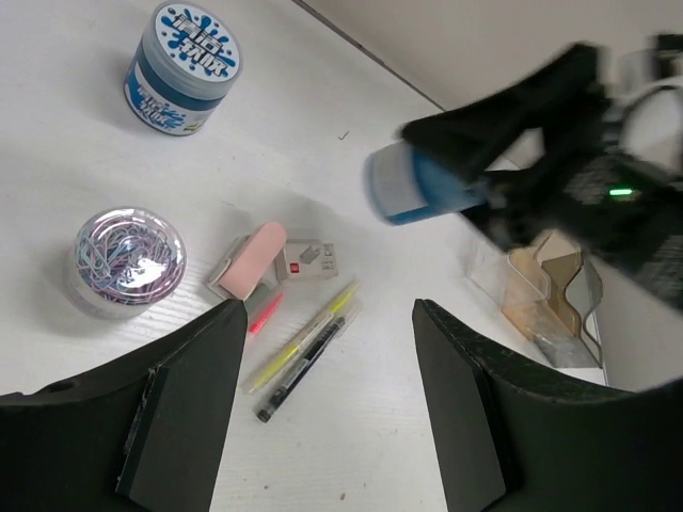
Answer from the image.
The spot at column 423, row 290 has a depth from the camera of 46.6 centimetres.
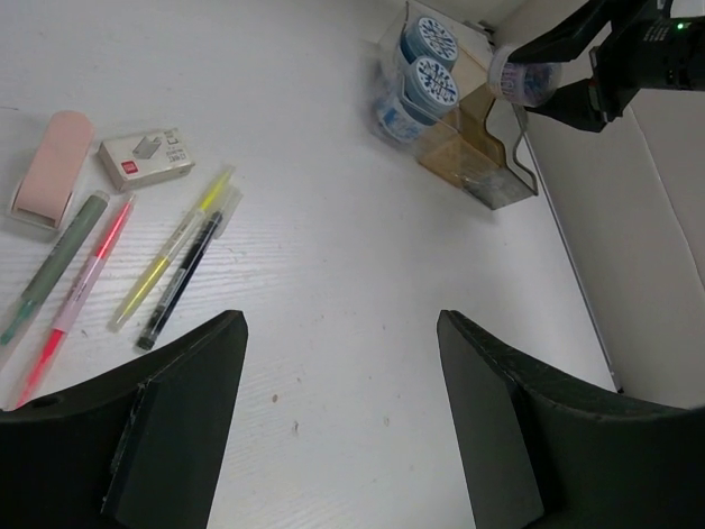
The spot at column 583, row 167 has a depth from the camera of 74.5 centimetres.
